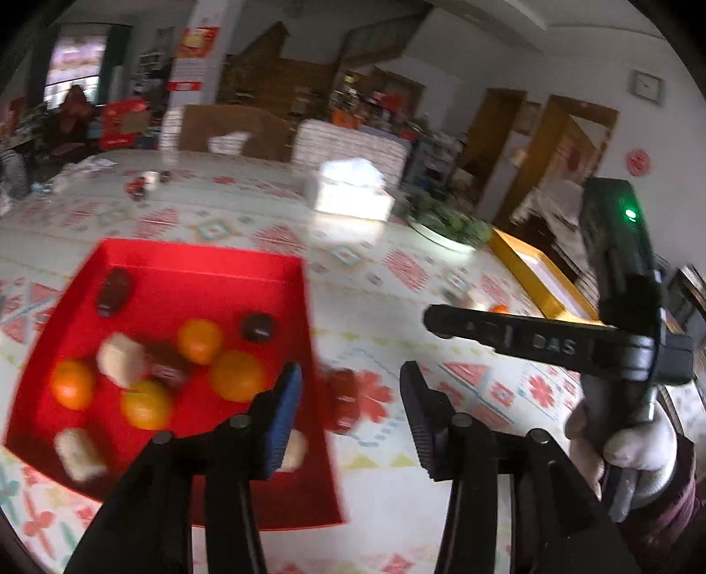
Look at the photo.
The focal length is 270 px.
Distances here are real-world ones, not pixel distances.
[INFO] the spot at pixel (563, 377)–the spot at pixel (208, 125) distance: 113 cm.
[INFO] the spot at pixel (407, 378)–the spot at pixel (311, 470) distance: 10 cm.
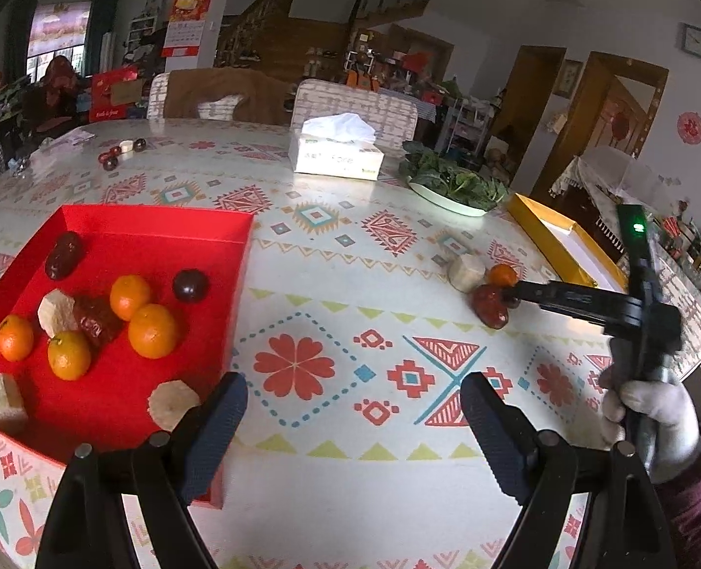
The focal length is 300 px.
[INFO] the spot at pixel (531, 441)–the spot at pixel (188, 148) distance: 59 cm.
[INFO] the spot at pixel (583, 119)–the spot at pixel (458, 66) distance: 248 cm.
